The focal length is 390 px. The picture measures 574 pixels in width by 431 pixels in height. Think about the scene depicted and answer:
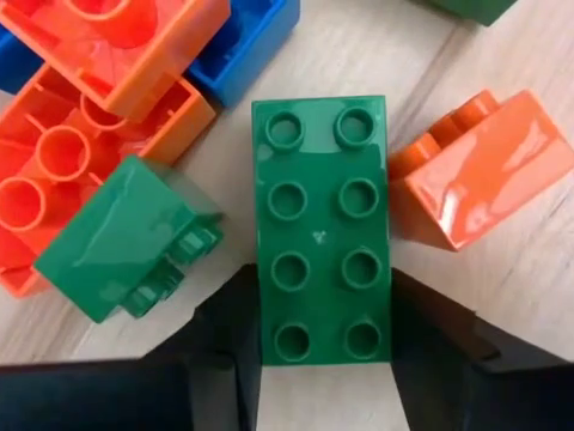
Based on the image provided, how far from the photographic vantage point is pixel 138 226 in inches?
2.95

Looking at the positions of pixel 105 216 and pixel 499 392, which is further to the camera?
pixel 105 216

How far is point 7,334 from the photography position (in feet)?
0.384

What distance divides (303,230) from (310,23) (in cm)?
6.4

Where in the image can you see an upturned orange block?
(40,180)

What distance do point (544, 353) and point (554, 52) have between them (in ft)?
0.304

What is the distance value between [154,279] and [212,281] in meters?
0.038

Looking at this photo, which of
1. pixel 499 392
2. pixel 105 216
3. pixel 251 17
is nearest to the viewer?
pixel 499 392

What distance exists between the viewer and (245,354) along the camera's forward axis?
6.9 centimetres

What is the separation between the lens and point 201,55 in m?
0.095

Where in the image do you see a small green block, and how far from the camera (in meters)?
(128, 241), 0.075 meters

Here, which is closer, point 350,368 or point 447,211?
point 447,211

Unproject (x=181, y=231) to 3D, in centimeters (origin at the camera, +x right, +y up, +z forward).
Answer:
(-2.1, -0.3, 7.5)

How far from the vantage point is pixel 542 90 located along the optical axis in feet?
0.363

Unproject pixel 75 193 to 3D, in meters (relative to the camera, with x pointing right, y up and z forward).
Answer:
(-0.055, 0.006, 0.100)

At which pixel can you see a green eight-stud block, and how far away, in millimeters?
(322, 228), 89 millimeters

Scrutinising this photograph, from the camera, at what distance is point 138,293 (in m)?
0.079

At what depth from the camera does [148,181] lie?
7.5 centimetres

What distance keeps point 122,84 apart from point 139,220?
28 mm

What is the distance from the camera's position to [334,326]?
89 millimetres
